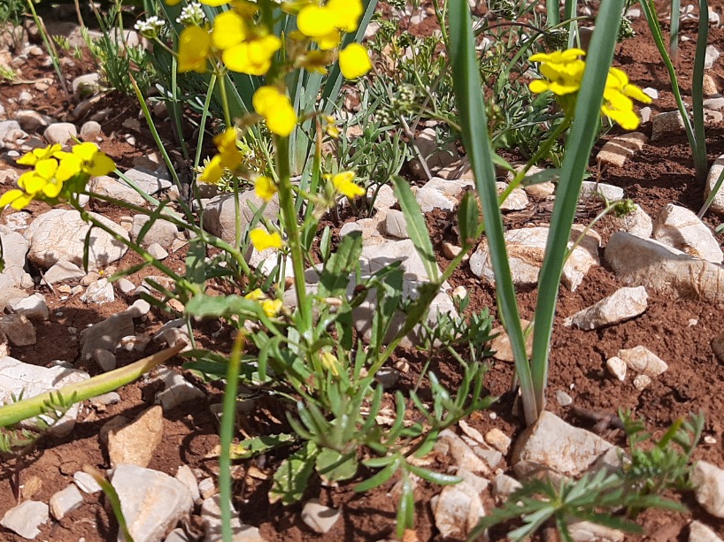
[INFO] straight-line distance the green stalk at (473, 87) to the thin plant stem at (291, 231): 0.06 m
